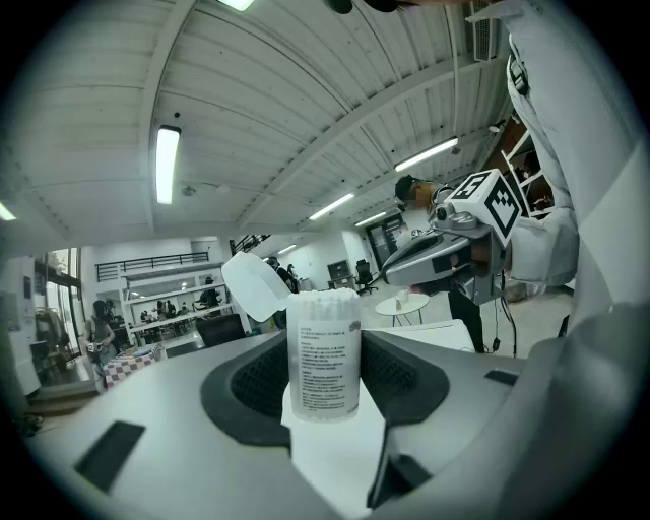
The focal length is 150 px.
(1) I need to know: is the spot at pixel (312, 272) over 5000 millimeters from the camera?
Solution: yes
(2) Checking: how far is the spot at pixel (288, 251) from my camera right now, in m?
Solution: 6.331 meters
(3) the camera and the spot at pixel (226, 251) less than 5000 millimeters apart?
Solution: yes
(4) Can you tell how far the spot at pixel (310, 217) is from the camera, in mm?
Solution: 3860 millimeters
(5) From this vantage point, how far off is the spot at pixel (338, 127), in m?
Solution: 1.676 meters
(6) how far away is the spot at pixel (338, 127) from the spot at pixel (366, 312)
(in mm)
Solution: 3530 millimeters
